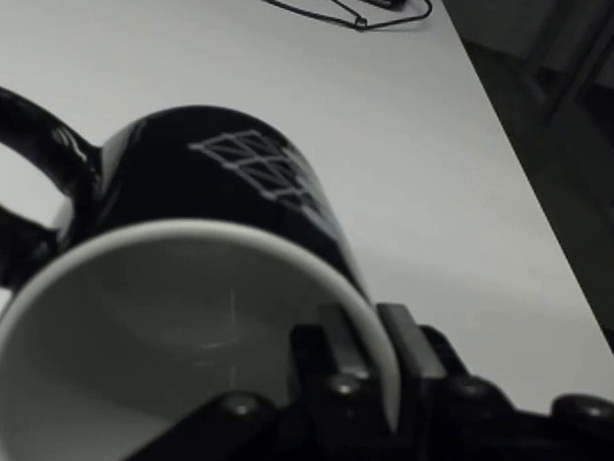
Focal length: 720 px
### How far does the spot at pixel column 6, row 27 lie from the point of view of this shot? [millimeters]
Approximately 671 millimeters.

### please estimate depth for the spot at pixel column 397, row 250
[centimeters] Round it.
Approximately 54 centimeters.

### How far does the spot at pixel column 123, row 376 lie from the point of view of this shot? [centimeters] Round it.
Approximately 20 centimeters.

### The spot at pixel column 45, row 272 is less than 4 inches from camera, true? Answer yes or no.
No.

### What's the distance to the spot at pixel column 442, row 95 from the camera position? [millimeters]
Approximately 888 millimeters.

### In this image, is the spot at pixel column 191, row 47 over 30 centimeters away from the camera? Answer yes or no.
Yes.

